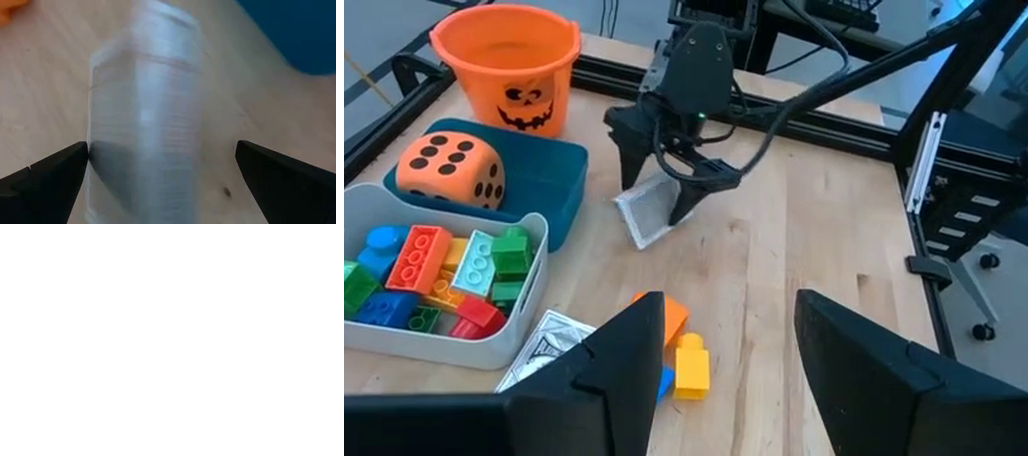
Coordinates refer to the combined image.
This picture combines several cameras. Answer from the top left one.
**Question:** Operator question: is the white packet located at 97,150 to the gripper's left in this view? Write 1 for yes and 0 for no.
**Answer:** 1

